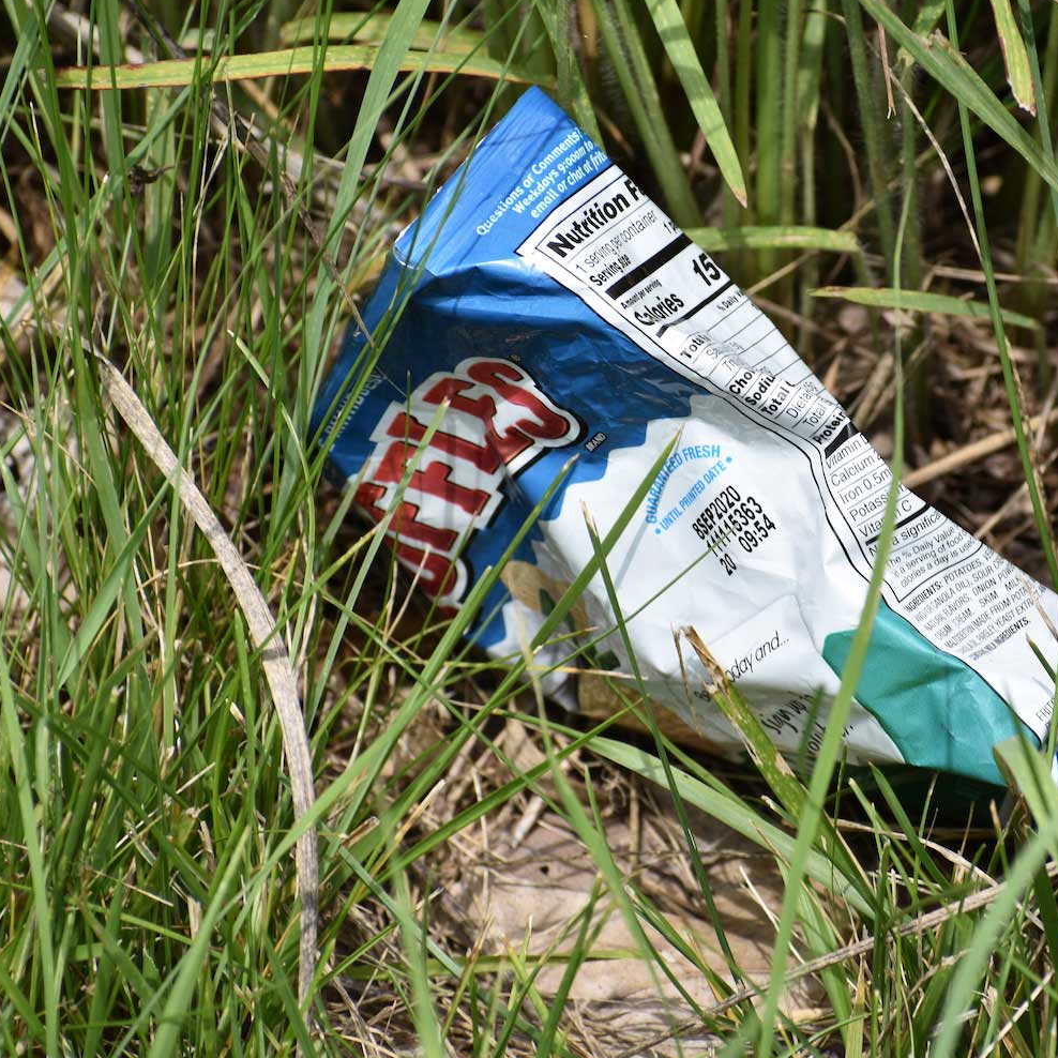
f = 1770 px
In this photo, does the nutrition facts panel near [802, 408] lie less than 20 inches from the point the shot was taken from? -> Yep.
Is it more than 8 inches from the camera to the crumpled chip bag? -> Yep.
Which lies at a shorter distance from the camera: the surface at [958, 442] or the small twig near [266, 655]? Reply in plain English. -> Of the surface at [958, 442] and the small twig near [266, 655], nearest the camera position is the small twig near [266, 655].
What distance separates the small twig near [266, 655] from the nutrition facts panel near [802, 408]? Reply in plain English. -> The segment joining the small twig near [266, 655] and the nutrition facts panel near [802, 408] has a length of 4.2 inches.
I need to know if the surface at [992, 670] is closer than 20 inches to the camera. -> Yep.
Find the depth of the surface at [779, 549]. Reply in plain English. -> Seen from the camera, the surface at [779, 549] lies at a depth of 12.8 inches.
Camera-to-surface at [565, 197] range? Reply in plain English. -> The distance between the camera and the surface at [565, 197] comes out to 12.7 inches.
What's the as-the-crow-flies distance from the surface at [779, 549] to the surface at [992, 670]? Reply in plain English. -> A straight line from the surface at [779, 549] to the surface at [992, 670] would be 1.8 inches long.
